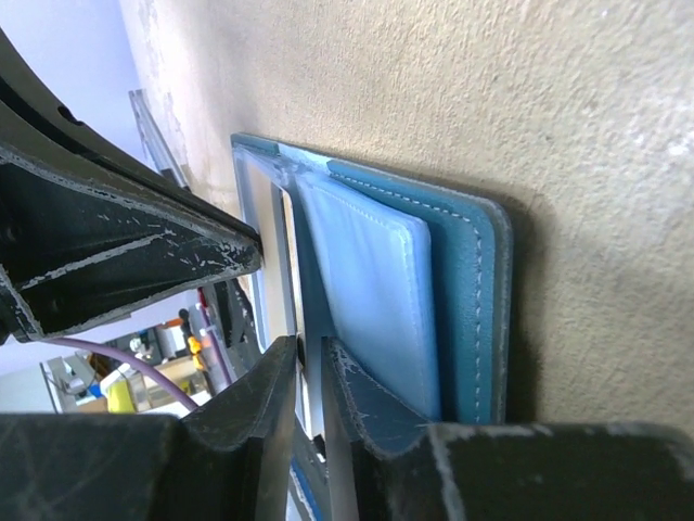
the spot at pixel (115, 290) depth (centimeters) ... 16.7
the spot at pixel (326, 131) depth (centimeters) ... 11.9
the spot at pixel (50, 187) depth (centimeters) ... 14.1
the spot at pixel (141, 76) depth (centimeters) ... 48.8
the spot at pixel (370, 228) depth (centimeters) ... 9.3
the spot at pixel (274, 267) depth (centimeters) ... 16.2
